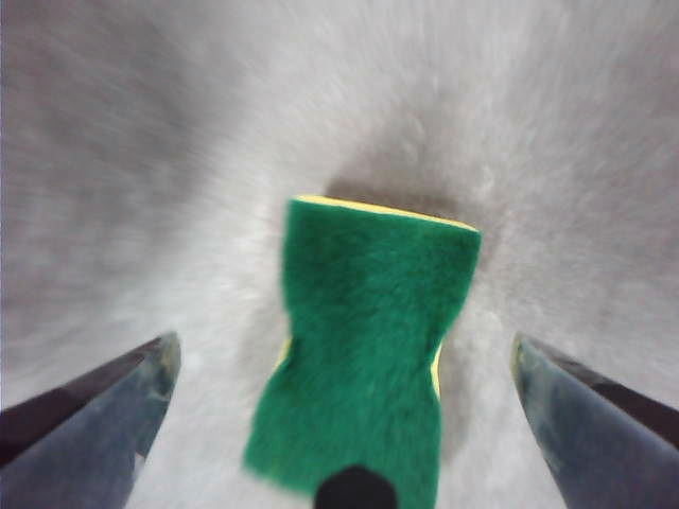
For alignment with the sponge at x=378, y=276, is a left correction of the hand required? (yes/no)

no

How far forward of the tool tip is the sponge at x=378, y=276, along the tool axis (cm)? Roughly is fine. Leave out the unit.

3

